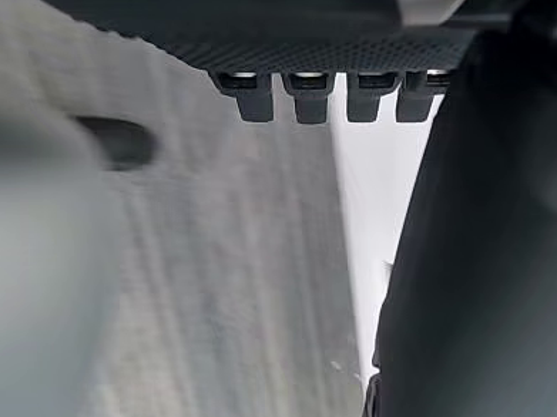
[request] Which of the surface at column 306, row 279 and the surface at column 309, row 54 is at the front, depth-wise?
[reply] the surface at column 309, row 54
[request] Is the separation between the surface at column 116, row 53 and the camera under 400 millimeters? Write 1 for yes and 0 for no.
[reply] 0
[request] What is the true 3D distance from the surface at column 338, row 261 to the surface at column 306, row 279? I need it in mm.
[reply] 67 millimeters
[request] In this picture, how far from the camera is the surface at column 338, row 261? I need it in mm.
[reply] 759 millimeters
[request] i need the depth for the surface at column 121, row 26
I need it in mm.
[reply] 65 millimeters
